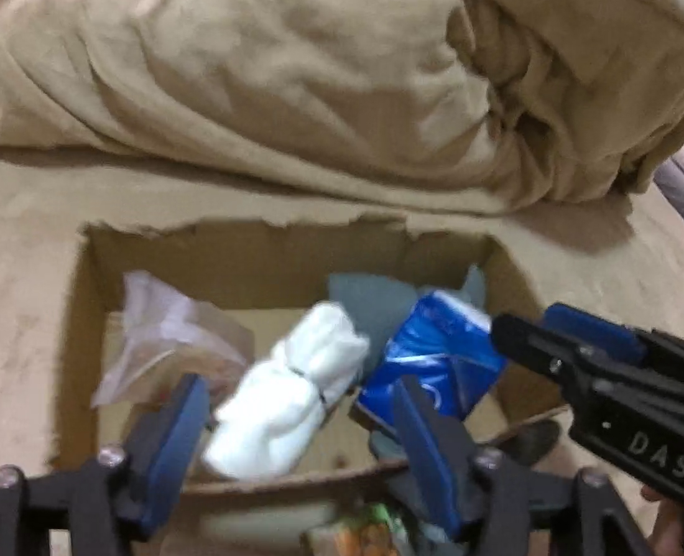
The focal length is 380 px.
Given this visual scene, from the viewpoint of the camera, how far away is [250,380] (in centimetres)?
15.2

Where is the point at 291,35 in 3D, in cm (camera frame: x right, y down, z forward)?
(-3.4, -19.1, 25.6)

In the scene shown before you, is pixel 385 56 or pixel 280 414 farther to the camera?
pixel 385 56

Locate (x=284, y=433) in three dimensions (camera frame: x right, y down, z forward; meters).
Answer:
(-0.022, 0.062, 0.142)

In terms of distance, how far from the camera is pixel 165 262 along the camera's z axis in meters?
0.186

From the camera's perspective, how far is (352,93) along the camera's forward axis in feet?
0.886

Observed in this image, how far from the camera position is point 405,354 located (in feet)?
0.620

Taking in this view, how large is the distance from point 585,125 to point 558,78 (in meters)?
0.061

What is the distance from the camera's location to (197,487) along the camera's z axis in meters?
0.103

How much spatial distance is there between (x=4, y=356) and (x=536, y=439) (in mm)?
301

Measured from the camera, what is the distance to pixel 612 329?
0.498 feet

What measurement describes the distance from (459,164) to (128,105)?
0.304 metres

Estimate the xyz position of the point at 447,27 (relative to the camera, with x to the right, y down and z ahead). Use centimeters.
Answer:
(9.8, -21.7, 27.2)

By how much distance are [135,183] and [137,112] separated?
0.061 meters

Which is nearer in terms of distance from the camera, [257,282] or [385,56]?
[257,282]

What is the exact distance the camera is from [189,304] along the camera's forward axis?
155 mm

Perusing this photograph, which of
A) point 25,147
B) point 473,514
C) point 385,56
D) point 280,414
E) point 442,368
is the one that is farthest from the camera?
point 25,147

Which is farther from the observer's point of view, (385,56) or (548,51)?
(548,51)

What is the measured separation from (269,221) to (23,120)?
0.904ft

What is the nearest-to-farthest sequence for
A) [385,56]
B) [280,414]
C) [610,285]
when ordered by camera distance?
[280,414] < [385,56] < [610,285]

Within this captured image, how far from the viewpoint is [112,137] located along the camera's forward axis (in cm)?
26.9

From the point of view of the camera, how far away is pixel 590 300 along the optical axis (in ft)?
1.148

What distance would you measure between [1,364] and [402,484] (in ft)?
0.762
